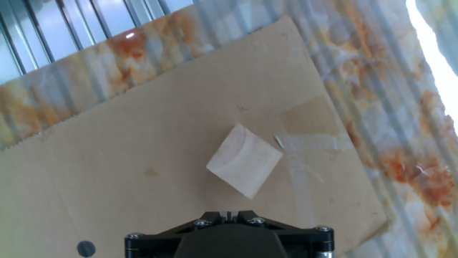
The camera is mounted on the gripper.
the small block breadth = 2in
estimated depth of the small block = 13in
